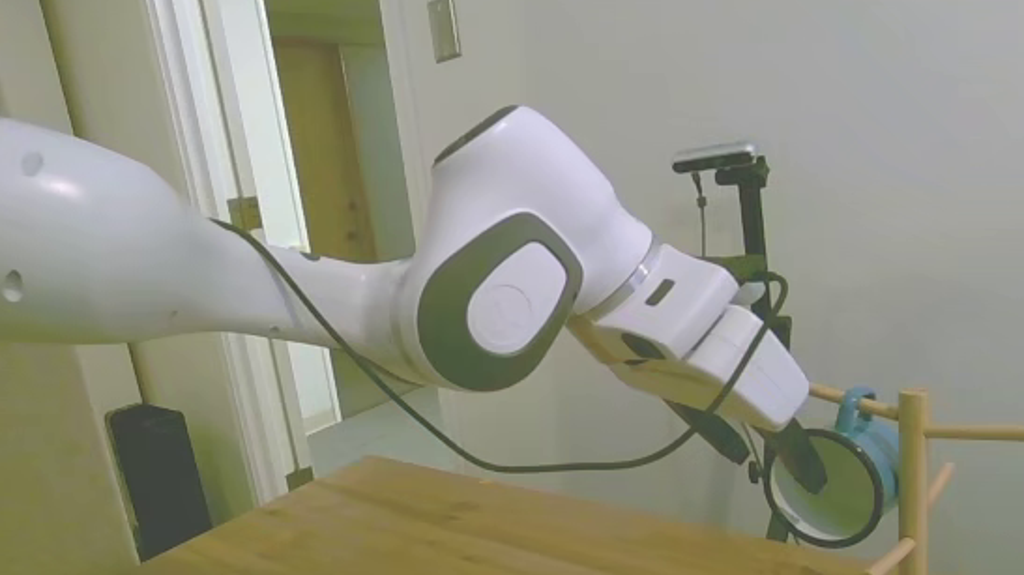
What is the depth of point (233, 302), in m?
0.47
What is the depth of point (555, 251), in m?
0.43
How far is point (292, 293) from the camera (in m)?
0.49
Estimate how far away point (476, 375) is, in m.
0.43
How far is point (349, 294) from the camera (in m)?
0.52
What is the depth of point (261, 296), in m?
0.48
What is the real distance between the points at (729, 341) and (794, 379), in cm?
4.8
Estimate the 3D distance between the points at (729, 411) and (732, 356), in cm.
6.4
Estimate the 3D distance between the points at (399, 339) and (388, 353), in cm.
4.4
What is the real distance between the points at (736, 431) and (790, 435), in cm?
10.4
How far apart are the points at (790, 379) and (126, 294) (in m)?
0.37
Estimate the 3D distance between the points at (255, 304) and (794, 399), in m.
0.34
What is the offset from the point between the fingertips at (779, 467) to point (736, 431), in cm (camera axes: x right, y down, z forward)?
-2.3, -2.5, 3.2
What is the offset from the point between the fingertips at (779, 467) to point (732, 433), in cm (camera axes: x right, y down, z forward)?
-2.6, -2.4, 3.1
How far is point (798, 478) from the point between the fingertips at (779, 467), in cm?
5.1
